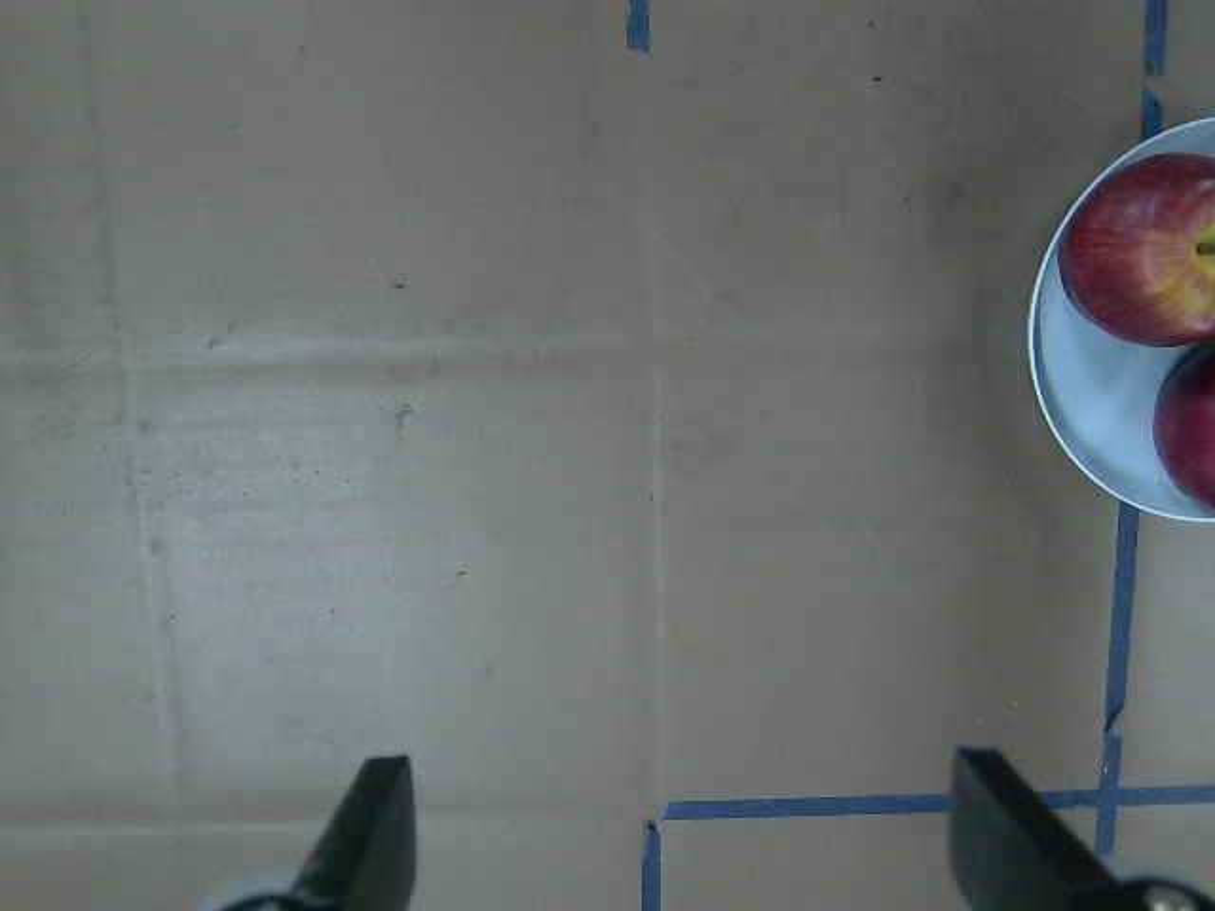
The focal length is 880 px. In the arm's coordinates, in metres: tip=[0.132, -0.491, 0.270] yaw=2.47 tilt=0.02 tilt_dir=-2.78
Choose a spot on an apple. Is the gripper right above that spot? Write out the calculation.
Apple: at (1136, 251)
Going straight down, the gripper lands at: (635, 530)
Offset right in the picture ~ 0.196 m
Offset up in the picture ~ 0.117 m
Picture right, in the arm's axes = (cos(yaw), sin(yaw)) = (cos(2.47), sin(2.47)) = (-0.783, 0.622)
Picture up, in the arm's axes = (-sin(yaw), cos(yaw)) = (-0.622, -0.783)
Move = offset right * picture right + offset up * picture up = 0.196 * (-0.783, 0.622) + 0.117 * (-0.622, -0.783) = (-0.226, 0.030) m
New position = tip + move = (0.132, -0.491) + (-0.226, 0.030) = (-0.094, -0.461) m
Distance to move = sqrt((-0.226)**2 + 0.030**2) = 0.228 m
Lined up (within 0.02 m)? 0.228 >= 0.02, so no
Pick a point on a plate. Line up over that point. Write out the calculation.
Plate: at (1098, 380)
Going straight down, the gripper lands at: (635, 530)
Offset right in the picture ~ 0.218 m
Offset up in the picture ~ 0.066 m
Picture right, in the arm's axes = (cos(yaw), sin(yaw)) = (cos(2.47), sin(2.47)) = (-0.783, 0.622)
Picture up, in the arm's axes = (-sin(yaw), cos(yaw)) = (-0.622, -0.783)
Move = offset right * picture right + offset up * picture up = 0.218 * (-0.783, 0.622) + 0.066 * (-0.622, -0.783) = (-0.212, 0.084) m
New position = tip + move = (0.132, -0.491) + (-0.212, 0.084) = (-0.080, -0.407) m
Distance to move = sqrt((-0.212)**2 + 0.084**2) = 0.228 m
Lined up already (within 0.02 m)? 0.228 >= 0.02, so no
